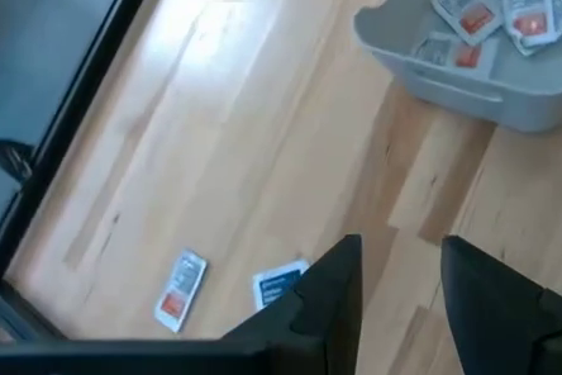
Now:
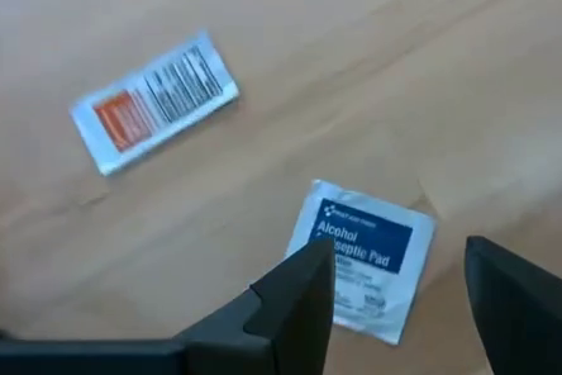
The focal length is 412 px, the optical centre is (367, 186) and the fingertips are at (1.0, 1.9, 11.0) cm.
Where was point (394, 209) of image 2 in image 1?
[289, 266]
